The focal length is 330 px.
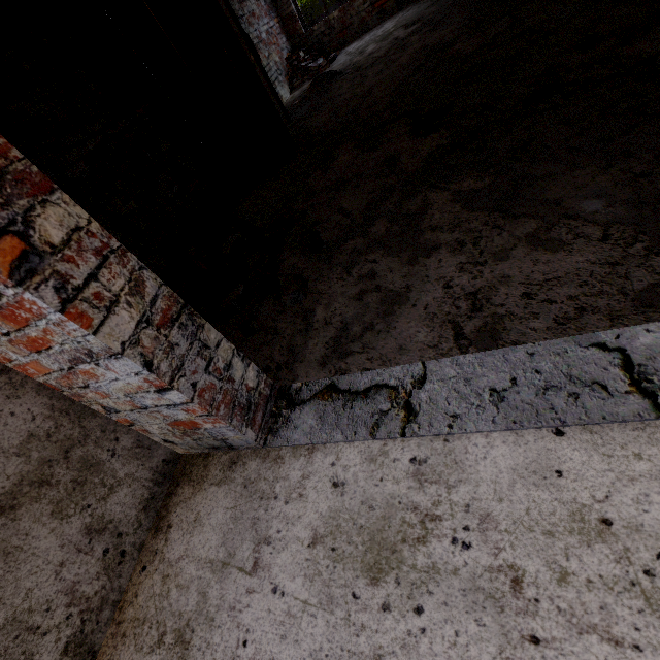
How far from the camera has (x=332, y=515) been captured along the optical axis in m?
1.10

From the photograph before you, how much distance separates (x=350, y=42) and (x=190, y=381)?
1028cm

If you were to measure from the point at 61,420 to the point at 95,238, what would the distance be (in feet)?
2.39

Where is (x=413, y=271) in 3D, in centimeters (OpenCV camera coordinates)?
(42, -29, 167)

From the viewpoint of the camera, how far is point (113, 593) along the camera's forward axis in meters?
1.26

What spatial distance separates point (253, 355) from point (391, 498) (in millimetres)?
1103

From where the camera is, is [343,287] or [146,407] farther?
[343,287]

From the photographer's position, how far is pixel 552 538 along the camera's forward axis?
2.66 ft

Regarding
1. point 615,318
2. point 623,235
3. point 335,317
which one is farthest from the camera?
point 335,317

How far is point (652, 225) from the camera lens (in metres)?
1.20

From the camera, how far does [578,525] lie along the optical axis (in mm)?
804

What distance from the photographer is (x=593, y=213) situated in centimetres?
136

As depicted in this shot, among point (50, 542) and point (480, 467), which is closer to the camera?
point (480, 467)

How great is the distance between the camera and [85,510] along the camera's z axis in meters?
1.24

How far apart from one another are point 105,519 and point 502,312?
1.74 metres

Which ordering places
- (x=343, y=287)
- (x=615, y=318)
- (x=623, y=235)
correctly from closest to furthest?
(x=615, y=318) < (x=623, y=235) < (x=343, y=287)

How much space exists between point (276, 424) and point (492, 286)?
1.09 m

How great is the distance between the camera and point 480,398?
1101 mm

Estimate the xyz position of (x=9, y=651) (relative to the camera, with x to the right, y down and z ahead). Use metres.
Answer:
(-0.97, 0.97, 1.00)

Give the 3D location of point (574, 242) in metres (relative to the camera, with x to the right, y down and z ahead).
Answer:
(0.97, -0.35, 1.31)

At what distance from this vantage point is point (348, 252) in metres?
2.08

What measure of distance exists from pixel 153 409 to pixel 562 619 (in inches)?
52.8

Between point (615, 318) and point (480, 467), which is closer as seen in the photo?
point (480, 467)
